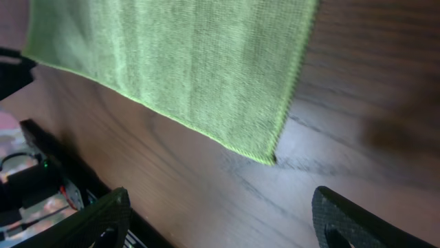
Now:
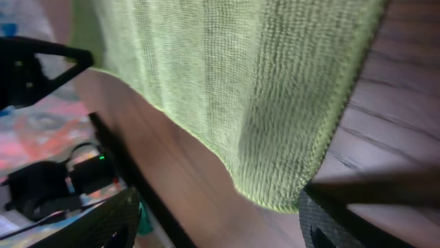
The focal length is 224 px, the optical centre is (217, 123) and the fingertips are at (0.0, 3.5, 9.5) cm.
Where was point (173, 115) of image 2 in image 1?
[152, 103]
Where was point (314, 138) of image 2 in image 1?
[279, 102]
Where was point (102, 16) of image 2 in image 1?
[69, 15]
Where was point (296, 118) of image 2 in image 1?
[268, 88]
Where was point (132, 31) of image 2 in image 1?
[112, 30]
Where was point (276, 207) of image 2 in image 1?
[254, 156]
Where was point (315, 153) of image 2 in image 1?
[280, 113]
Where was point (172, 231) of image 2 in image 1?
[137, 227]
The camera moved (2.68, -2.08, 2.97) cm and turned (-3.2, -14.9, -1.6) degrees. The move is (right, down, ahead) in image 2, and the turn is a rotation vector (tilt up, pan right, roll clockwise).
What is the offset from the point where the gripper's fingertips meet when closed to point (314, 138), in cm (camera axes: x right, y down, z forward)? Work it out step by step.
In image 1: (279, 102)
Lens distortion: small
Without the rotation = (279, 102) rotated by (3.2, 14.9, 1.6) degrees = (350, 89)
Parallax in y = 89 − 138 = -49 px
Pixels from centre = 89 − 123 = -34 px
Depth = (focal length × move down − pixels from centre × move ahead) ÷ parallax = (224 × (-2.08) − (-34) × 2.97) ÷ (-49) = (-465.92 − (-100.98)) ÷ (-49) = -364.94 ÷ (-49) = 7.4 cm
Right of the camera = (x − centre x) × depth ÷ focal length = (314 − 217) × 7.4 ÷ 224 = 3.2 cm
Down from the camera = (y − centre y) × depth ÷ focal length = (138 − 123) × 7.4 ÷ 224 = 0.5 cm
Offset = (right, down, depth) − fingertips = (3.2, 0.5, 7.4) − (0.0, 3.5, 9.5) = (3.2, -3.0, -2.1) cm
Between the fingers? no
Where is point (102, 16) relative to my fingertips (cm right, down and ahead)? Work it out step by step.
In image 1: (69, 15)
Lens distortion: small
Without the rotation = (69, 15) rotated by (3.2, 14.9, 1.6) degrees = (142, 10)
Parallax in x = 142 − 102 = 40 px
Pixels from centre = 142 − 217 = -75 px
Depth = (focal length × move right − pixels from centre × move ahead) ÷ parallax = (224 × 2.68 − (-75) × 2.97) ÷ 40 = (600.32 − (-222.75)) ÷ 40 = 823.07 ÷ 40 = 20.6 cm
Right of the camera = (x − centre x) × depth ÷ focal length = (102 − 217) × 20.6 ÷ 224 = -10.6 cm
Down from the camera = (y − centre y) × depth ÷ focal length = (16 − 123) × 20.6 ÷ 224 = -9.8 cm
Offset = (right, down, depth) − fingertips = (-10.6, -9.8, 20.6) − (0.0, 3.5, 9.5) = (-10.6, -13.3, 11.1) cm
Between the fingers? no
